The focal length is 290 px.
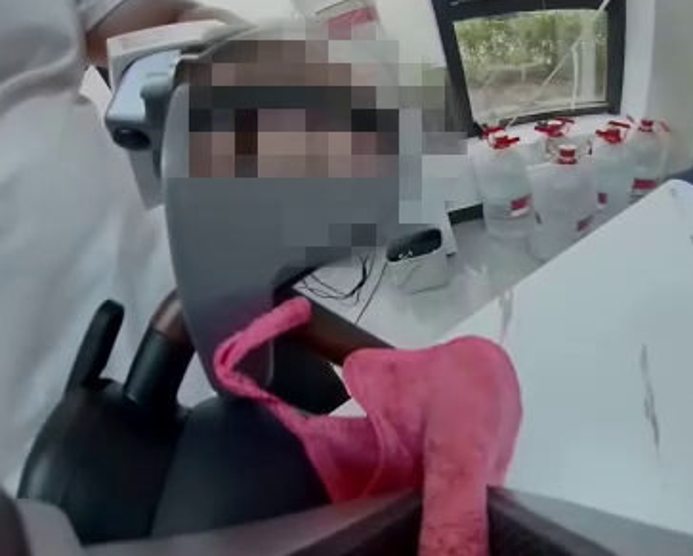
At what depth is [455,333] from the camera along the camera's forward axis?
284 mm

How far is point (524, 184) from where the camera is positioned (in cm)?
112.3

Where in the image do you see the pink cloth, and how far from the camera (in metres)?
(440, 486), 0.071 metres

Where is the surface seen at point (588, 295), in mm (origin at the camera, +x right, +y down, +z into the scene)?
(247, 7, 230)

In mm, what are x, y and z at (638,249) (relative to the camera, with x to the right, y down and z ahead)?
(332, -55, 229)

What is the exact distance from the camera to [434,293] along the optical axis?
1.37 metres

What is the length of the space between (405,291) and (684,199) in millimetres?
1245

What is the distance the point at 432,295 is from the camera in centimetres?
136.8

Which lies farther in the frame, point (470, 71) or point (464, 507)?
point (470, 71)

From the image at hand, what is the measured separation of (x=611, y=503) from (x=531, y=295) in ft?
0.72

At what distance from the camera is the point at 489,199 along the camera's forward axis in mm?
1282

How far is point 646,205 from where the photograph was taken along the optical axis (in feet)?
0.87

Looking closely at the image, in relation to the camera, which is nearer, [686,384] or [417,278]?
[686,384]

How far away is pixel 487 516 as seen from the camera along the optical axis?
61 millimetres

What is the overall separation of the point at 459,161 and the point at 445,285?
627mm

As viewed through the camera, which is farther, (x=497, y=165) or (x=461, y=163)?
(x=461, y=163)

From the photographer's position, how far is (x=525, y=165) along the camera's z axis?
108.3 cm

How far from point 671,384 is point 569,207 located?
1.06 meters
